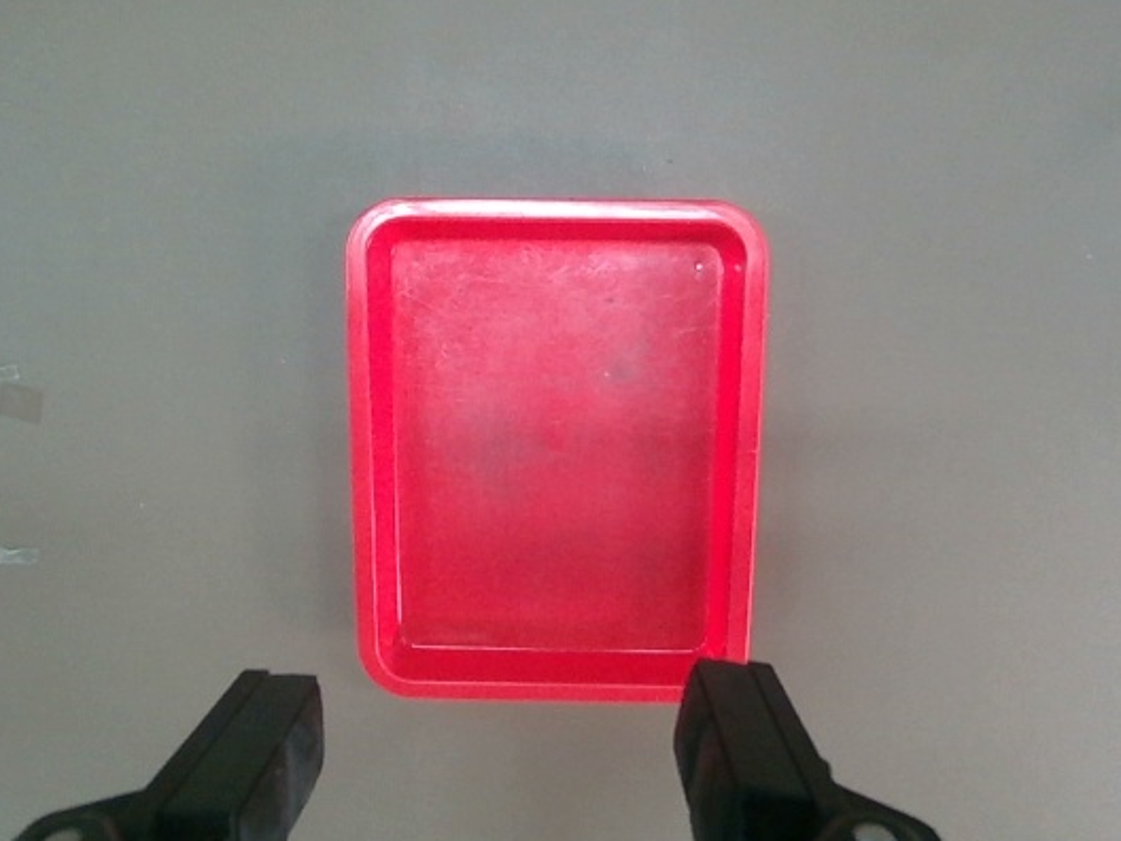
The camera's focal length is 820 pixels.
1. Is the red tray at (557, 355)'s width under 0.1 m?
no
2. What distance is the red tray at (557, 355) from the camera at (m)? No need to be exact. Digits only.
0.55
